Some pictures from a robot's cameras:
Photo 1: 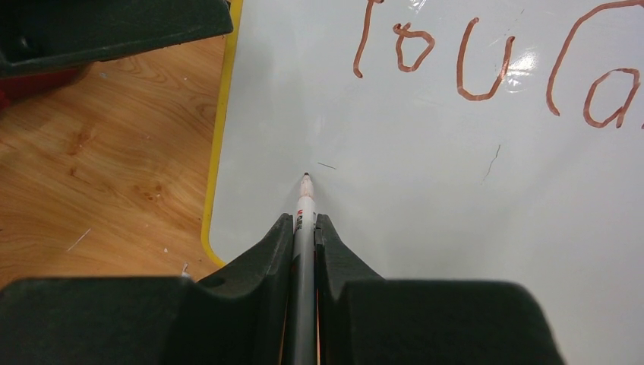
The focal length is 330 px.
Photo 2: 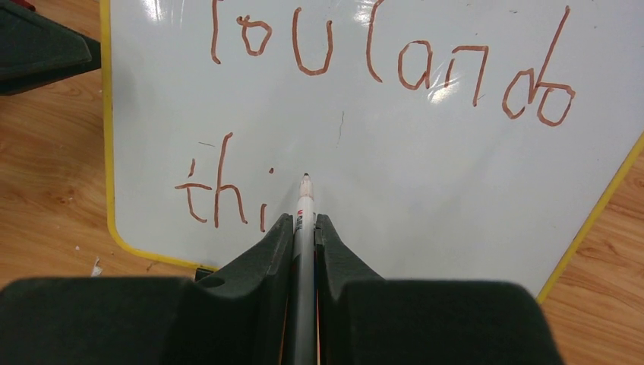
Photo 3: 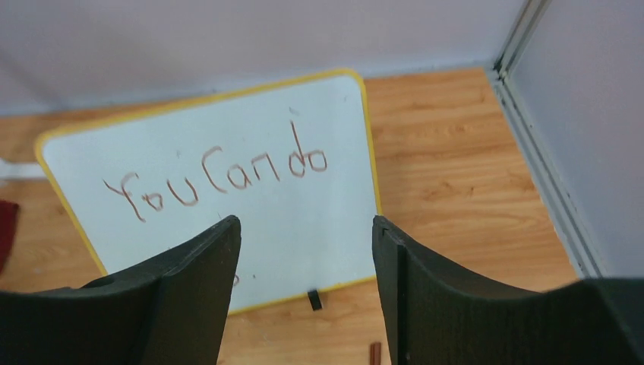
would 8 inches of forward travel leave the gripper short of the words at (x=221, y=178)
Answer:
no
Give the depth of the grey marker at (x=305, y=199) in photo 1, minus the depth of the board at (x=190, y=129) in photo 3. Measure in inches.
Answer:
-7.1 inches
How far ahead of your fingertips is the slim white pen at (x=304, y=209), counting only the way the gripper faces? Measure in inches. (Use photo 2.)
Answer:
0.2 inches
